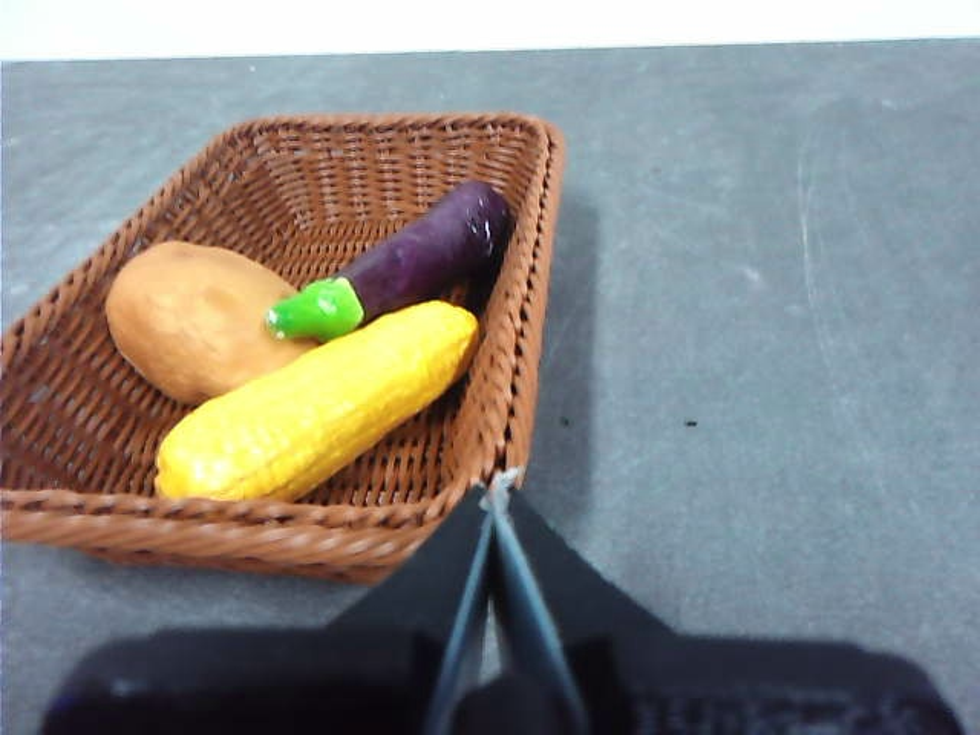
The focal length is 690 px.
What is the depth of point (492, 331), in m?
0.260
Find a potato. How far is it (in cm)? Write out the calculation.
Pixel: (189, 305)
Opposite edges: (120, 351), (280, 277)
Span in the image = √((280 − 120)² + (351 − 277)²) = 176 px
True span ≈ 6.6 cm
Depth = focal length × true span / span in the image = 690 × 6.6 / 176 = 25.9 cm
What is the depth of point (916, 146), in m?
0.467
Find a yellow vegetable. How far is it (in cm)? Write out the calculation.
Pixel: (267, 440)
Opposite edges: (294, 360), (345, 463)
Span in the image = √((345 − 294)² + (463 − 360)²) = 115 px
True span ≈ 4.0 cm
Depth = focal length × true span / span in the image = 690 × 4.0 / 115 = 24.0 cm
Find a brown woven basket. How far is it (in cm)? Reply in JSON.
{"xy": [297, 192], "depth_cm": 40.0}
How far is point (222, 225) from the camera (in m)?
0.355
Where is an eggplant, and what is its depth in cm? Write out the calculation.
Pixel: (454, 241)
Opposite edges: (375, 246), (413, 304)
Span in the image = √((413 − 375)² + (304 − 246)²) = 69 px
True span ≈ 2.8 cm
Depth = focal length × true span / span in the image = 690 × 2.8 / 69 = 28.0 cm
